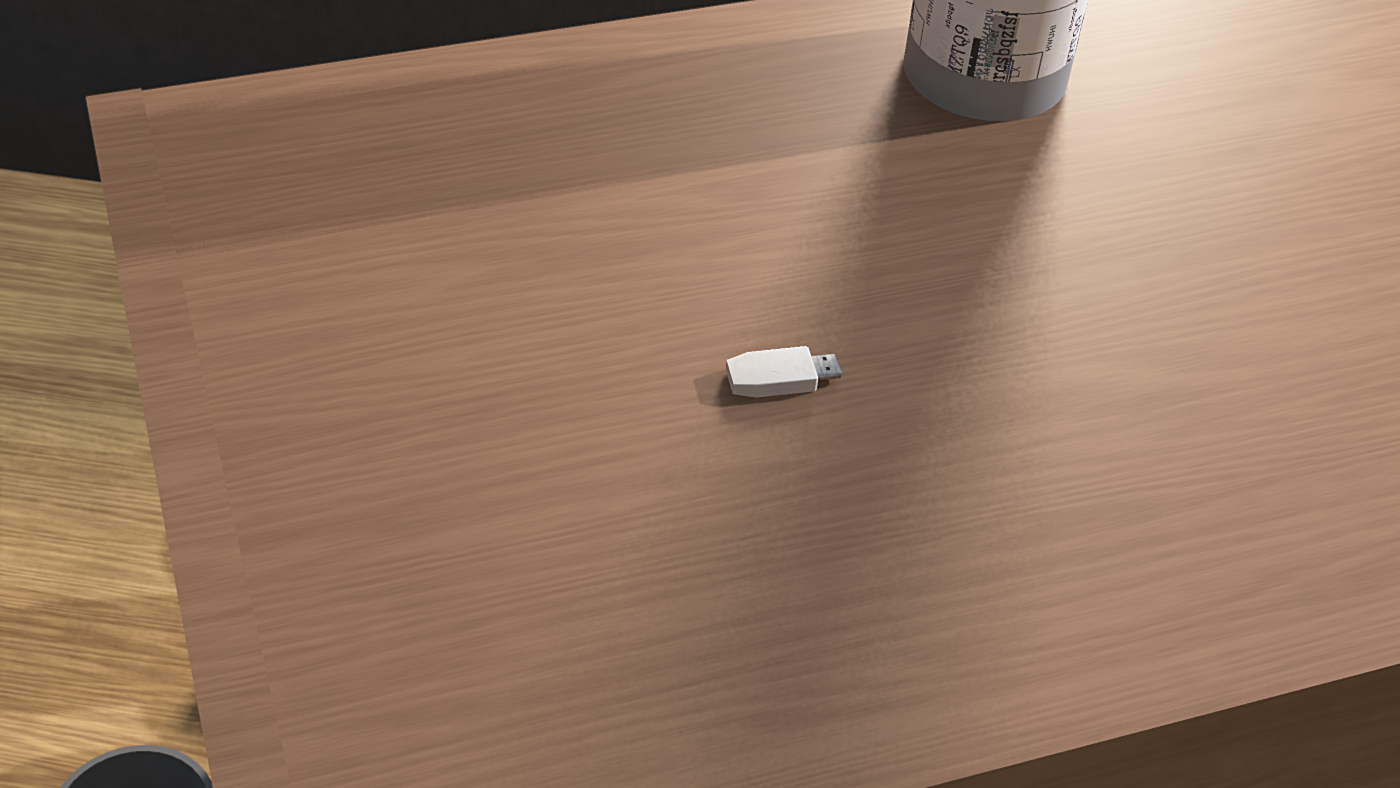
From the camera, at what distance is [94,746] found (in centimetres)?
95.2

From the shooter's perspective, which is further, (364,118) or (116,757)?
(116,757)

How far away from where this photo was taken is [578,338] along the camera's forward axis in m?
0.53

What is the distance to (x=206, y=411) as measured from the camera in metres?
0.50

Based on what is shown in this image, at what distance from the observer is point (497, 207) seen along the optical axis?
560mm

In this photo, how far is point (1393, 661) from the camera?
465 mm

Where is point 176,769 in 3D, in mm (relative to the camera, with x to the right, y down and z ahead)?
(-222, 159, 832)

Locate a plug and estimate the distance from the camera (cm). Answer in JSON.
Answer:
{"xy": [780, 371], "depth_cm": 51.3}

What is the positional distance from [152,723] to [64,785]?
5.88 inches

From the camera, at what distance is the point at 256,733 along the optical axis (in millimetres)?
434

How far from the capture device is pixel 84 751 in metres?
0.95

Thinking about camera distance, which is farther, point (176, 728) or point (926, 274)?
point (176, 728)

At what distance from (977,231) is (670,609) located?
0.16 meters

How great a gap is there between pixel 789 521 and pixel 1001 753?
80 millimetres

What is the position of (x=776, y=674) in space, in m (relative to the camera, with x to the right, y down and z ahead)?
(0.018, 0.065, 0.453)

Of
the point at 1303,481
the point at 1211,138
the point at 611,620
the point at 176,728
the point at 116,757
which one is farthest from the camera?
the point at 176,728

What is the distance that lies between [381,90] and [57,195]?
0.70 metres

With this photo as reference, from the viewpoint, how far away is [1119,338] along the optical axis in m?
0.54
